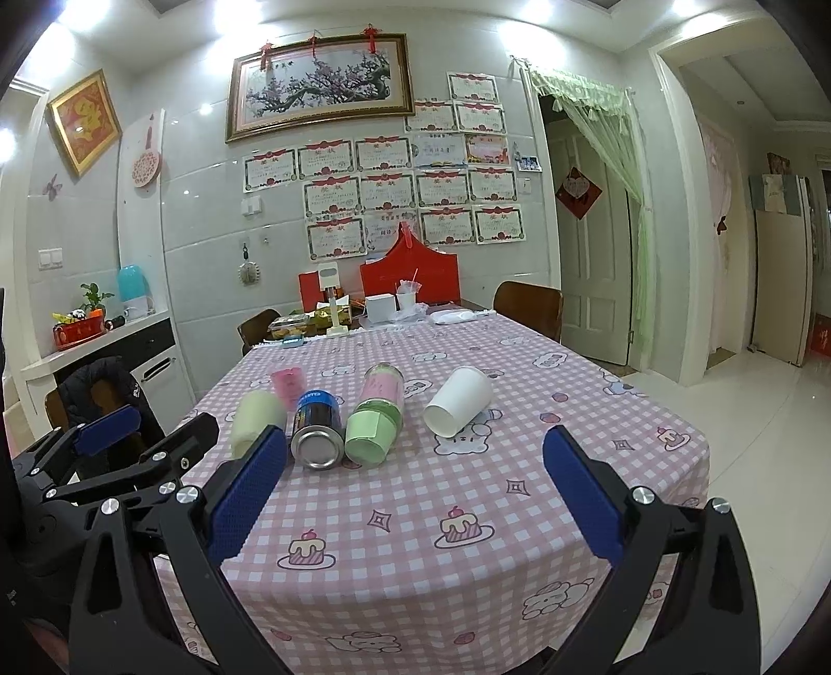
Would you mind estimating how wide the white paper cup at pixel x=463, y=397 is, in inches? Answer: 2.3
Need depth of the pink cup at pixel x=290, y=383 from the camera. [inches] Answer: 19.9
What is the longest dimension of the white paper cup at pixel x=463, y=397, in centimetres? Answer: 10.5
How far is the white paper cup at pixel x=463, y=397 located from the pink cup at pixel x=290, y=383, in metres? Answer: 0.288
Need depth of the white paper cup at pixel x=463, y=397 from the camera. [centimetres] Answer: 40.7
